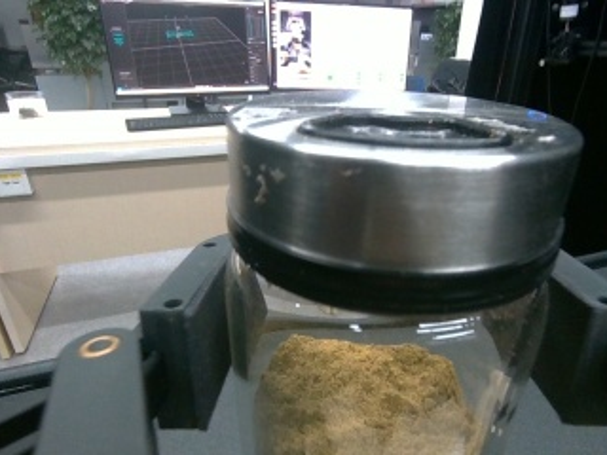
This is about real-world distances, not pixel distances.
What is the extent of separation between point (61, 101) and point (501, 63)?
9.249 feet

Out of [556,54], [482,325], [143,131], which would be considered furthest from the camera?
[143,131]

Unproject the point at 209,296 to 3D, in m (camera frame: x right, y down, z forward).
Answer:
(-0.017, 0.013, 0.079)

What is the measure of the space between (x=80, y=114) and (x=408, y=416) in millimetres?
1847

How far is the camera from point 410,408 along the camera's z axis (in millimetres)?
63

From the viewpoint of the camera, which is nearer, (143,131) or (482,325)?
(482,325)

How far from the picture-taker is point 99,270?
2.011m

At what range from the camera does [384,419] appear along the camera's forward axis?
0.211 ft

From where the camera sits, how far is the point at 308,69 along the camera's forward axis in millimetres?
1793

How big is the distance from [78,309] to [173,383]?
6.260ft

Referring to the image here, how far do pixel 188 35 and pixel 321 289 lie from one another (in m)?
1.822

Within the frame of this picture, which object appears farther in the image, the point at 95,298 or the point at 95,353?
the point at 95,298

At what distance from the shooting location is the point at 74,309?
1739 mm

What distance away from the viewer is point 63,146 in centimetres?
127.1

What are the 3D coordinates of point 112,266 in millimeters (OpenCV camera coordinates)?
(-906, 187, 2048)

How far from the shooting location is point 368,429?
6.5 centimetres

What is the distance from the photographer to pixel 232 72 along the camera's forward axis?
1761 millimetres

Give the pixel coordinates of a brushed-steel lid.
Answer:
(401,275)
